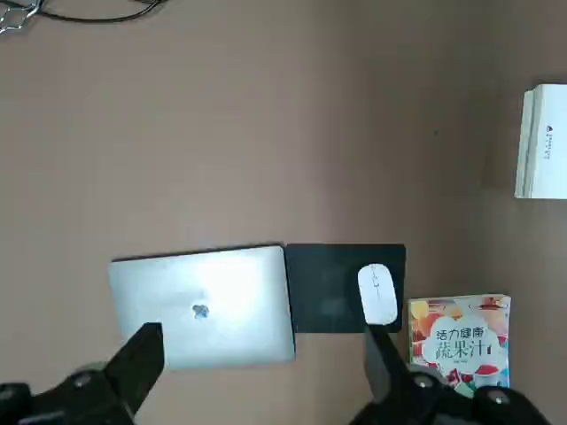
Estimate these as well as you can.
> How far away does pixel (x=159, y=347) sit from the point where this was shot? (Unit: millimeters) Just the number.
138
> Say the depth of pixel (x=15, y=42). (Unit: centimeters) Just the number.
54.2
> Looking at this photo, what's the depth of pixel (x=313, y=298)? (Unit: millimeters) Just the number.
604
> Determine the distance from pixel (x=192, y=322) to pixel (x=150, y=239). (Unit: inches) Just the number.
6.4
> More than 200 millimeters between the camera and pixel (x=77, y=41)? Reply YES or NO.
YES
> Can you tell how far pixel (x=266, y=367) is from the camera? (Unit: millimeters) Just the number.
626
